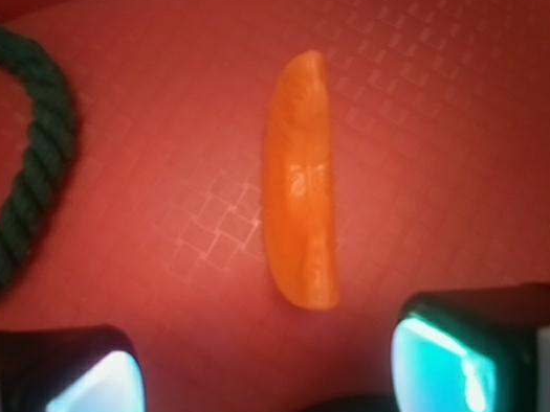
Under 80 mm from the camera, the surface at [388, 126]?
=> no
How far away does the surface at [101, 68] sit from the point where this was shot?
=> The surface at [101, 68] has a depth from the camera of 122 mm.
How far off is the surface at [36, 1] from the surface at [388, 126]?
=> The straight-line distance between the surface at [388, 126] and the surface at [36, 1] is 139 mm.
Please determine how far apart the surface at [439, 214] and the surface at [44, 58] are.
=> The 3D distance between the surface at [439, 214] and the surface at [44, 58] comes to 147 mm.
Checking: how far is the surface at [421, 269] from my camera right now?
=> From the viewpoint of this photo, the surface at [421, 269] is 112 mm away.
